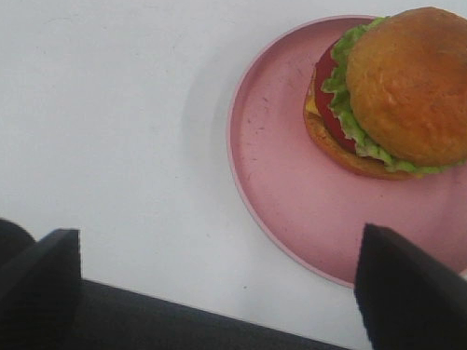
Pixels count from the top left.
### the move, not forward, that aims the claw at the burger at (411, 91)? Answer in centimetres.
11.3 right, 0.2 up

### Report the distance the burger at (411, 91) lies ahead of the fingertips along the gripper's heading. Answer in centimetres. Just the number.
15.7

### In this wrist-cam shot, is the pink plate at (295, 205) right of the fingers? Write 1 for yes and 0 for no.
1

